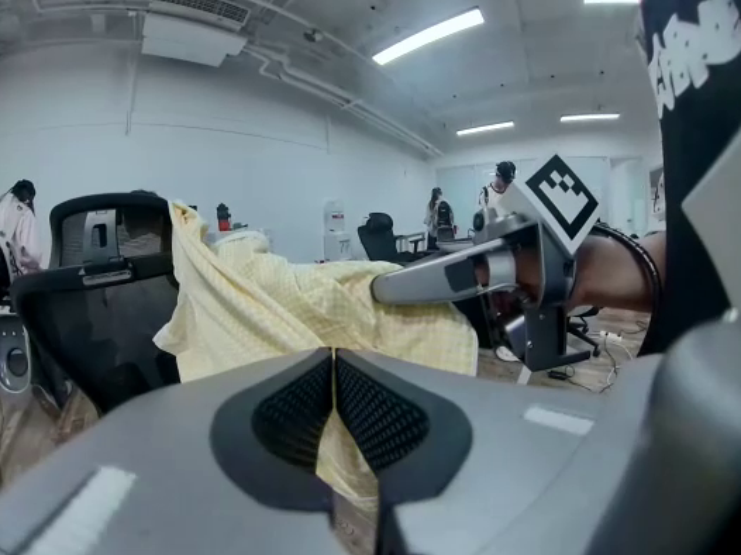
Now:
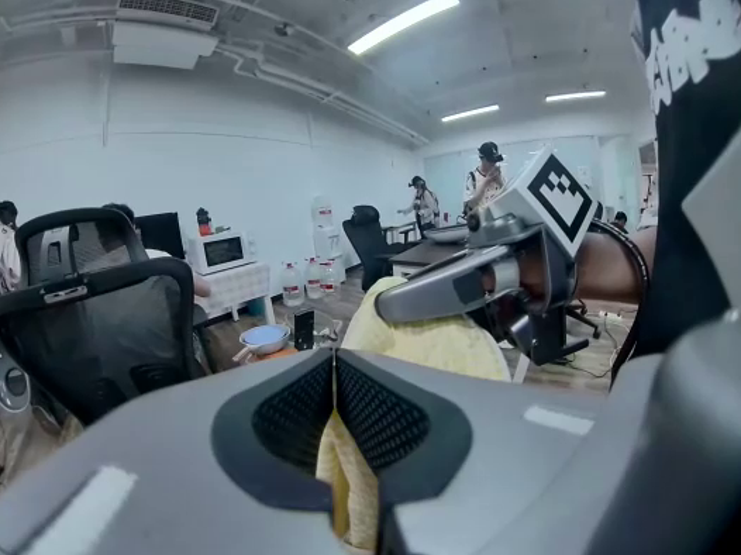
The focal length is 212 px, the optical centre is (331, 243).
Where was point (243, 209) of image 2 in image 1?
[259, 207]
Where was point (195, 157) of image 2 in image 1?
[215, 153]
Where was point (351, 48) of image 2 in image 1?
[375, 58]
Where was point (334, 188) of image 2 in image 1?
[348, 193]
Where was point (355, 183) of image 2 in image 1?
[369, 190]
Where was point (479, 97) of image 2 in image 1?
[495, 113]
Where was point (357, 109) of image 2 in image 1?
[375, 117]
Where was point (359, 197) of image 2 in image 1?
[374, 205]
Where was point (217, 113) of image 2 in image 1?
[240, 112]
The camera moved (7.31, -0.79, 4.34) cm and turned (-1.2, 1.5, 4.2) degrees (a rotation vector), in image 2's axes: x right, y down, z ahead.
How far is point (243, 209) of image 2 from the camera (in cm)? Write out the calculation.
Match in image 1: (259, 207)
Lens distortion: small
Corrected for the turn = (259, 207) rotated by (1.2, -1.5, -4.2) degrees = (250, 208)
Shift in x = 250 - 243 = 7 px, too small to triangulate
Depth: about 243.6 cm
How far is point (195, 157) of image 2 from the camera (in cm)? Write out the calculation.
Match in image 1: (215, 153)
Lens distortion: too large to triangulate
Depth: about 199.1 cm
